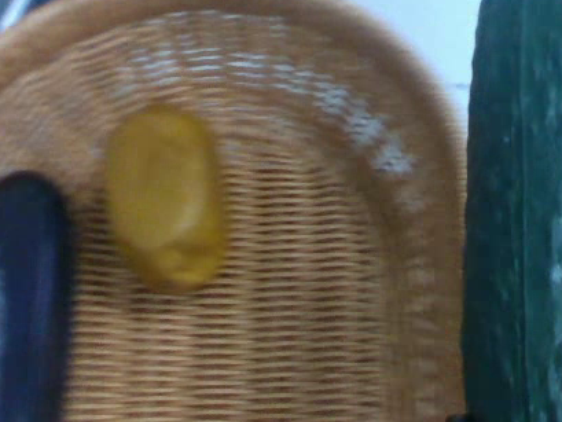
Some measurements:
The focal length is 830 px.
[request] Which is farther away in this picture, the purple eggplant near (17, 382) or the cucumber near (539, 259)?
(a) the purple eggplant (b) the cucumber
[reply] a
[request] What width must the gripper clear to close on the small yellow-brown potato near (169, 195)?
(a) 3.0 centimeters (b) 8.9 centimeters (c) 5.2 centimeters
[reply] c
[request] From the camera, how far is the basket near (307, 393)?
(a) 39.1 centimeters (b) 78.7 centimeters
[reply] a
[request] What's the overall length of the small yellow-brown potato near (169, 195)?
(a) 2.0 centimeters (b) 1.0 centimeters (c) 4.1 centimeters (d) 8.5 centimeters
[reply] d
